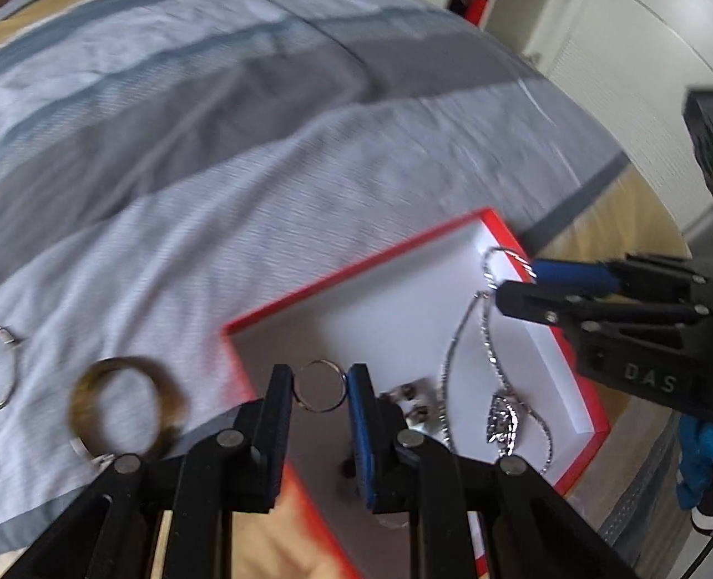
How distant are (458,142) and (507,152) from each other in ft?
0.209

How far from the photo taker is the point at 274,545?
0.498 ft

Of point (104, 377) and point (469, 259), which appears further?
point (469, 259)

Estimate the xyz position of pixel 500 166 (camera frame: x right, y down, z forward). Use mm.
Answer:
(149, -123, 310)

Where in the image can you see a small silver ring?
[320, 394]

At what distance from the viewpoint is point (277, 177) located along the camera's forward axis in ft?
0.819

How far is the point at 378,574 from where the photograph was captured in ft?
0.518

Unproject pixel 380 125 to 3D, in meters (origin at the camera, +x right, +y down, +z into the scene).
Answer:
(0.025, -0.153, 0.292)

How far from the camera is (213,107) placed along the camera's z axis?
10.80 inches

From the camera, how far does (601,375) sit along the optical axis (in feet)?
0.297

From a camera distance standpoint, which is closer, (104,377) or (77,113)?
(104,377)

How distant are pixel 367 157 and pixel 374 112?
2.36 inches

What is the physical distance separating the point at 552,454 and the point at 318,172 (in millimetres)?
293

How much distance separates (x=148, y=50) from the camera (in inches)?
12.56

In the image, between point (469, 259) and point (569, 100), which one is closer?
point (469, 259)

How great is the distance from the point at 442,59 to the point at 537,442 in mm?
476

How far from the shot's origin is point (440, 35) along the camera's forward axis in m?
0.437

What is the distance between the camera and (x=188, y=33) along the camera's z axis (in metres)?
0.345
